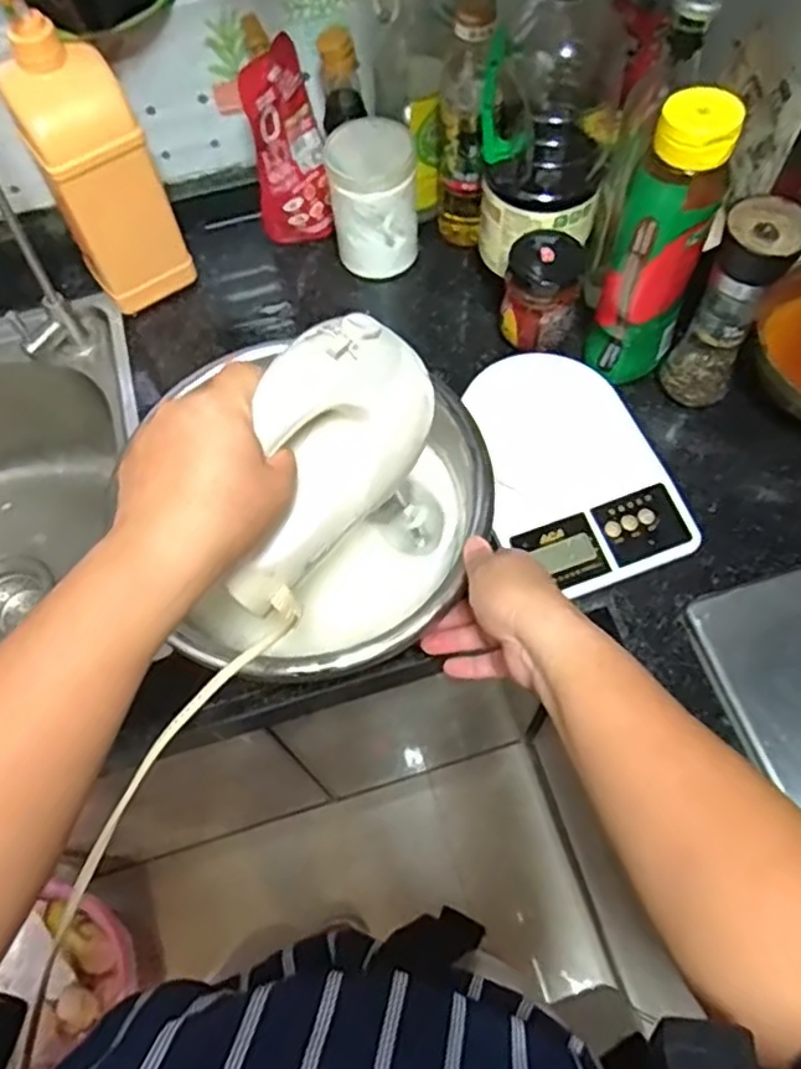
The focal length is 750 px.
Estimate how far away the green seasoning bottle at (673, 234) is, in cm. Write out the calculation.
Endpoints: (713, 85), (605, 379)
True size ≈ 24.4 cm
Size in pixels = √((713 - 605)² + (379 - 85)²) = 313 px
Distance from the camera = focal length · true size / size in pixels = 750 · 24.4 / 313 = 58.5 cm
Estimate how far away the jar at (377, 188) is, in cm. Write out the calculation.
Endpoints: (367, 117), (375, 281)
True size ≈ 16.0 cm
Size in pixels = √((375 - 367)² + (281 - 117)²) = 164 px
Distance from the camera = focal length · true size / size in pixels = 750 · 16.0 / 164 = 73.2 cm
